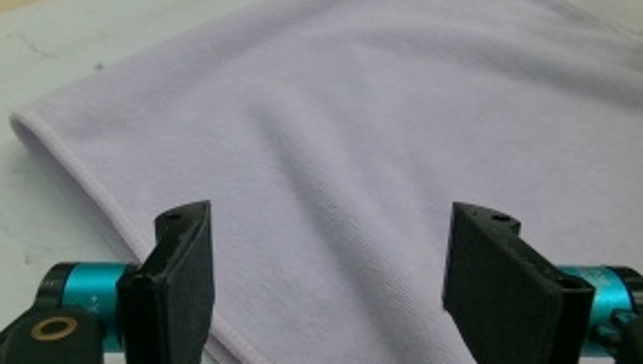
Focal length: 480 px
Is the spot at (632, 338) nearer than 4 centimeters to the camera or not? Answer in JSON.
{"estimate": false}

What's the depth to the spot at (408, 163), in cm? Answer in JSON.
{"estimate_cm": 25.8}

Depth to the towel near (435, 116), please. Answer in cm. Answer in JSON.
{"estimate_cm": 28.6}

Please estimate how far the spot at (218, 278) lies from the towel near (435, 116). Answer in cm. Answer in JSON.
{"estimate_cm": 16.0}

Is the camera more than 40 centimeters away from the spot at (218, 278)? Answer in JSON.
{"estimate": false}

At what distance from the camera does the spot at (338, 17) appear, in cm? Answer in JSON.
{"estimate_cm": 35.3}

